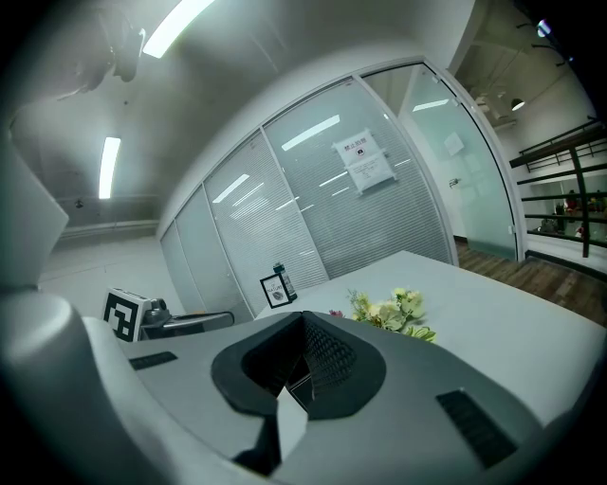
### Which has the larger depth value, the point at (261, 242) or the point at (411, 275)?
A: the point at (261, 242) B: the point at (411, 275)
A

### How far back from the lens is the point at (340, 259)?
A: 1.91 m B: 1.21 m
B

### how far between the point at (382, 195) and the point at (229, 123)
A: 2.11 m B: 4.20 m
A

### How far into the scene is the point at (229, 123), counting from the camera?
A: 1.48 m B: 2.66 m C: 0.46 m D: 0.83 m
A

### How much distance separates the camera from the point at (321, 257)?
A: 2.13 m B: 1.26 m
B

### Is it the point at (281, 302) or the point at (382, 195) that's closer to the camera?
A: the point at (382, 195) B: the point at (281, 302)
B

